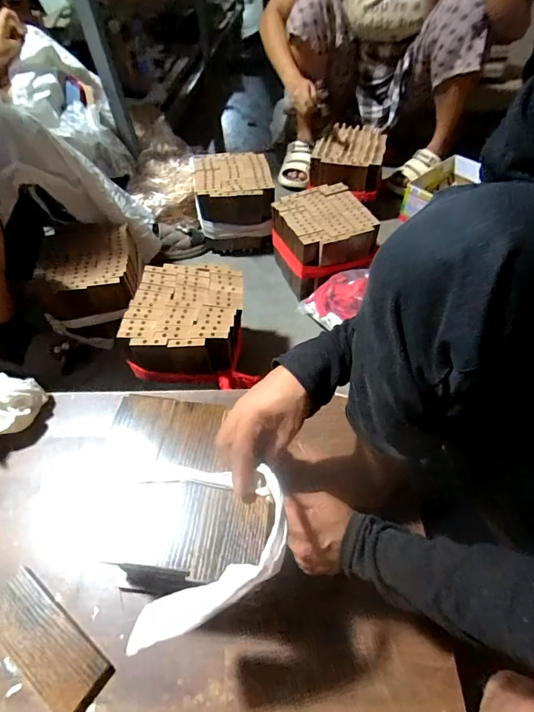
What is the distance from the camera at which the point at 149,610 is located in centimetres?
35.3

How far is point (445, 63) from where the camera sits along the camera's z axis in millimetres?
991

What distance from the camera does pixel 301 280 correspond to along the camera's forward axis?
2.910 feet

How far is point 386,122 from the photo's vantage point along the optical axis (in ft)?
3.908

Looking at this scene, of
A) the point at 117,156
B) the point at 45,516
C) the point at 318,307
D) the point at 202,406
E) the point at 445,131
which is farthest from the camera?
the point at 445,131

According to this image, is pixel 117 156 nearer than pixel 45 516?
No

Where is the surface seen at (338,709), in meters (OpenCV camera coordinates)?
(0.079, 0.394, 0.418)

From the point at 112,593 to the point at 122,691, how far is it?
10.3 cm

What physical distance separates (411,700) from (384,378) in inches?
15.44

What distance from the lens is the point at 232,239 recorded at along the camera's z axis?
1.043 meters

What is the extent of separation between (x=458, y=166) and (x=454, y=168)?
1.4 cm

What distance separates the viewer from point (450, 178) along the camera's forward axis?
1172 mm

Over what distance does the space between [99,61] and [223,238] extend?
89.1 cm

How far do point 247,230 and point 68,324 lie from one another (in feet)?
1.675

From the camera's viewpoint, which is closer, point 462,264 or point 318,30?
point 462,264

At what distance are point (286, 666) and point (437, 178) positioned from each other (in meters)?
1.276

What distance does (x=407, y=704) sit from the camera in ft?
1.362

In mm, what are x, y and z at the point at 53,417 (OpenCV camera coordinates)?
(-373, 108, 654)

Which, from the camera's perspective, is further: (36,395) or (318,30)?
(318,30)

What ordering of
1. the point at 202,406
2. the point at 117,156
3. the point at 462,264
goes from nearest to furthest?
the point at 462,264 < the point at 202,406 < the point at 117,156

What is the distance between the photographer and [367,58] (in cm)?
112.4

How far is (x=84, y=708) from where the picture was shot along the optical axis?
0.426m

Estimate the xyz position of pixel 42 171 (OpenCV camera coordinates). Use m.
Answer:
(-0.447, -0.367, 0.747)
